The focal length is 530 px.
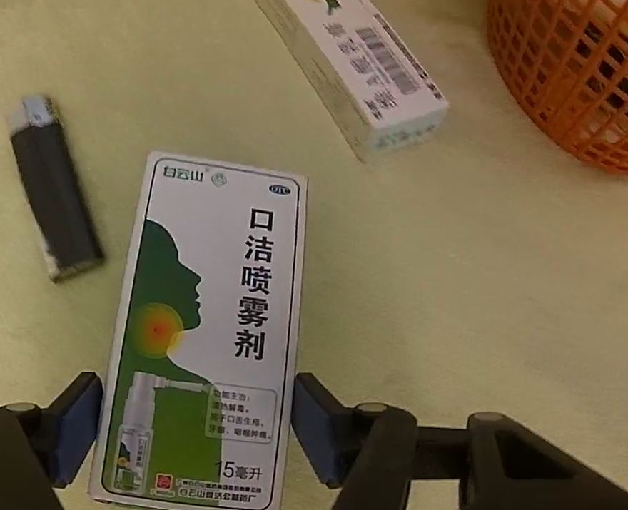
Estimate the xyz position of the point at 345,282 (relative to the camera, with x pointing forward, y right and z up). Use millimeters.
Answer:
(200, 12, -10)

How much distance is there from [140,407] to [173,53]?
0.533 feet

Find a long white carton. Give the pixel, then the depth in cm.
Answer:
(343,43), 20.5 cm

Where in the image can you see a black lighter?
[53, 187]

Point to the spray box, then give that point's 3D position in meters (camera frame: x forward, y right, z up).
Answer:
(205, 331), at (0.135, -0.028, -0.020)

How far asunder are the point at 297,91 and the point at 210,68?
39mm

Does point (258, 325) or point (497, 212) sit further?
point (497, 212)

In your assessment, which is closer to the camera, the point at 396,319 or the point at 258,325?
the point at 258,325

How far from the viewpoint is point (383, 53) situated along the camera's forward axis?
0.207 metres

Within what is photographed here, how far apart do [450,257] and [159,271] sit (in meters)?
0.121

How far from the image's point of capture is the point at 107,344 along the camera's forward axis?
0.582 ft

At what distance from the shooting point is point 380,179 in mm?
216

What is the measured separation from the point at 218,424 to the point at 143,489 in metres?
0.026

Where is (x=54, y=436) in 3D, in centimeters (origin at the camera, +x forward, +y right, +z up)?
(9.2, -5.0, -3.6)

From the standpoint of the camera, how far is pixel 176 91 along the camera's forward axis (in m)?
0.215

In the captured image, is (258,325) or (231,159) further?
(231,159)

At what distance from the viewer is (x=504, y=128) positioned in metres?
0.235

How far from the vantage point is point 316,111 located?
22.0 centimetres

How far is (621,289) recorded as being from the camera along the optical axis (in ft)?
0.719

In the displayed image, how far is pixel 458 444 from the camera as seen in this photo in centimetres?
9.4
